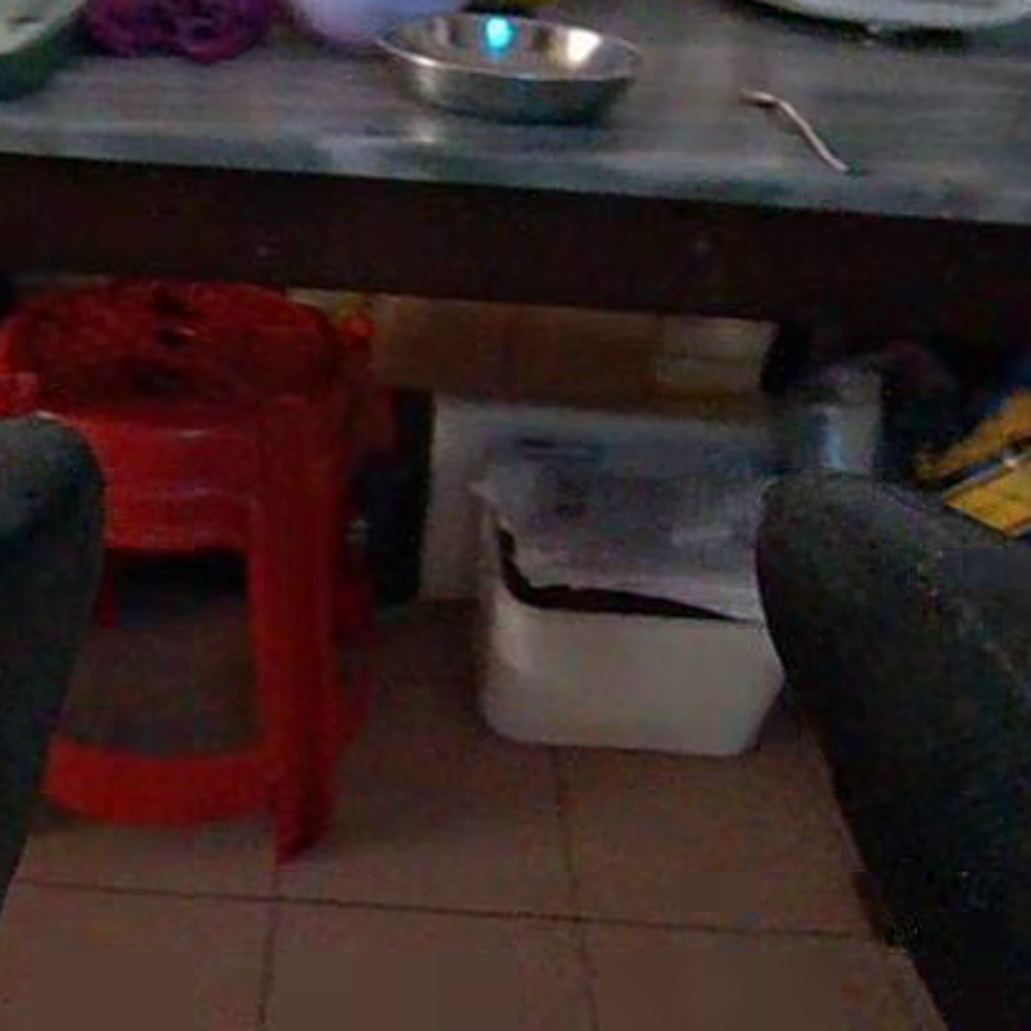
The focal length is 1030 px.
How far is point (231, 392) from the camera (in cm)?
80.6
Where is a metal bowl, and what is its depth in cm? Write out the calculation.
Position in the image: (577, 84)
Endpoints: (386, 51), (626, 85)
Apparent size = sqrt((626 - 386)^2 + (85 - 51)^2) = 242 px
Actual size: about 13.1 cm
Depth = focal length * actual size / apparent size = 1030 * 13.1 / 242 = 55.8 cm
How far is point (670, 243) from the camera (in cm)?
54.5
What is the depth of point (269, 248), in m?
0.559
